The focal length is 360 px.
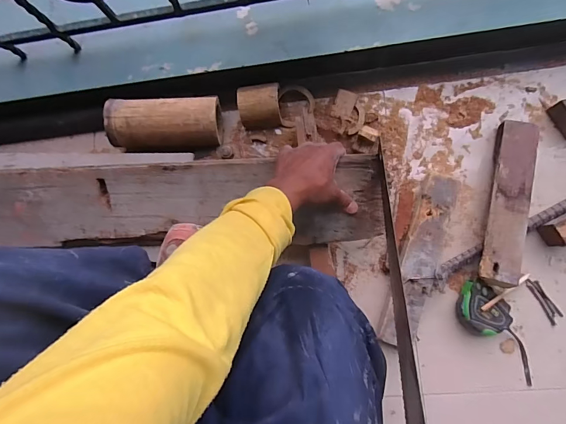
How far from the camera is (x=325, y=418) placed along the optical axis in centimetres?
33.5

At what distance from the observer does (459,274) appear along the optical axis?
627 millimetres

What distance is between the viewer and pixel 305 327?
0.386m

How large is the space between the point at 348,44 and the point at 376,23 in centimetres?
5.8

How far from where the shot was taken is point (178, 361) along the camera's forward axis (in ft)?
0.764

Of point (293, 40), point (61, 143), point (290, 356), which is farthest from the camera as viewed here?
point (61, 143)

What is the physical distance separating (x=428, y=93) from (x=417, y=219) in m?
0.245

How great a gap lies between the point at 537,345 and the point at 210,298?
1.943ft

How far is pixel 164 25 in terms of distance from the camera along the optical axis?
657mm

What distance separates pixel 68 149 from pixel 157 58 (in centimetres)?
26.5

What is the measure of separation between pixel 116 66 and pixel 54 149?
220 mm

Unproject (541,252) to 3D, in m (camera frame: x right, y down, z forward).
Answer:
(0.444, 0.069, 0.613)

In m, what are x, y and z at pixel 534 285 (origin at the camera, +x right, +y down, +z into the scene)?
(0.428, 0.125, 0.608)

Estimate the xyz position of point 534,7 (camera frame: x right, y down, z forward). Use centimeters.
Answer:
(39.7, -32.3, 56.4)

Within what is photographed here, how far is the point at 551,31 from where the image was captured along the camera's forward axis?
0.620 metres

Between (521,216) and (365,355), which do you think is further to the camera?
(521,216)

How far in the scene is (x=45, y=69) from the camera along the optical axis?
2.282ft

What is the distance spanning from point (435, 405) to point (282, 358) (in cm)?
39.0

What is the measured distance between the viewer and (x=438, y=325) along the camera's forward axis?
62.0 centimetres

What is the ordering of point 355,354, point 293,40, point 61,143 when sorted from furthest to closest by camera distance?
point 61,143, point 293,40, point 355,354

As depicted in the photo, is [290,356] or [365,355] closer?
[290,356]

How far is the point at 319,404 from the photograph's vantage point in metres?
0.341

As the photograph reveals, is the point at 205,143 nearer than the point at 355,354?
No
